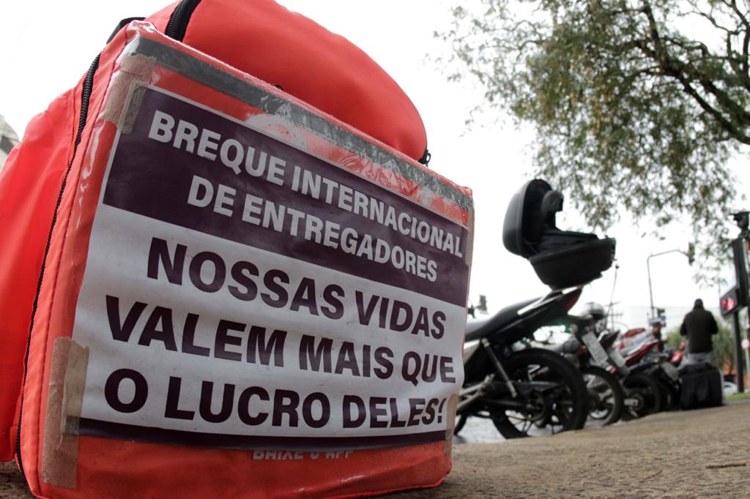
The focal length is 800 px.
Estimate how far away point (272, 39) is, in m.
0.877
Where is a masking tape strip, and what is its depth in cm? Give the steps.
Position in the image: (292, 115)
Edges: (133, 39), (472, 201)
Apparent size = sqrt((472 - 133)^2 + (201 - 39)^2) = 376 px
Real size ≈ 39.2 cm
Distance from the camera = focal length * real size / apparent size = 800 * 39.2 / 376 = 83.4 cm
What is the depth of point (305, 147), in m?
0.850
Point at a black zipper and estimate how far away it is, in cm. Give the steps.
Position in the image: (34, 310)
Edges: (22, 472), (97, 55)
Apparent size = sqrt((97 - 22)^2 + (472 - 55)^2) = 424 px
Real size ≈ 42.3 cm
Distance from the camera = focal length * real size / apparent size = 800 * 42.3 / 424 = 79.8 cm
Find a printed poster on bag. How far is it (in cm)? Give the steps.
Position in the image: (261, 293)
Edges: (94, 227), (460, 371)
Apparent size = sqrt((460 - 94)^2 + (371 - 227)^2) = 393 px
Real size ≈ 39.1 cm
Distance from the camera = focal length * real size / apparent size = 800 * 39.1 / 393 = 79.6 cm
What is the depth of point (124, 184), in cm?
74.4
